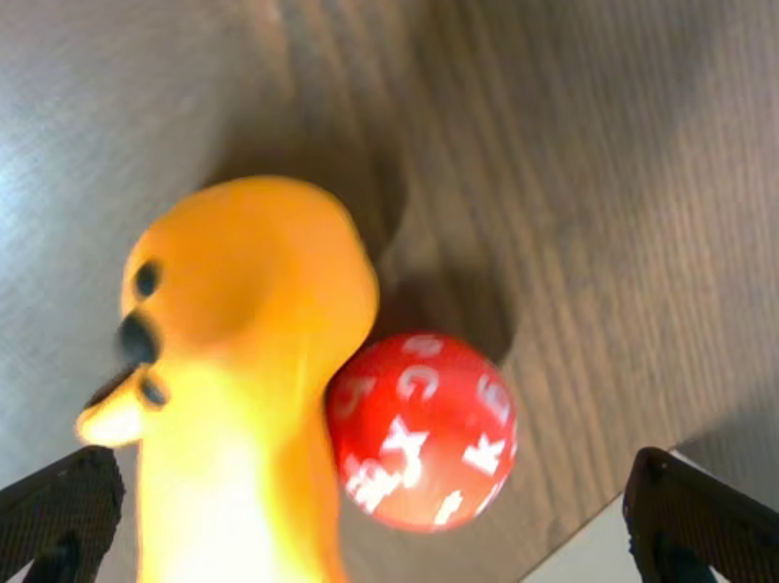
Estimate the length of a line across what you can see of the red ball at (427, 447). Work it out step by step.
Actual size ≈ 6.1 cm
Endpoints: (403, 336), (446, 528)
Apparent size = √((446 - 403)² + (528 - 336)²) = 197 px
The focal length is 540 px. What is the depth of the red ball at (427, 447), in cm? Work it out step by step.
Depth = focal length · actual size / apparent size = 540 · 6.1 / 197 = 16.7 cm
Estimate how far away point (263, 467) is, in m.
0.135
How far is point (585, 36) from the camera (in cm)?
19.4
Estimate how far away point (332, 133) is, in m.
0.177
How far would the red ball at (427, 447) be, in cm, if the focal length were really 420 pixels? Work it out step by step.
Depth = focal length · actual size / apparent size = 420 · 6.1 / 197 = 13.0 cm
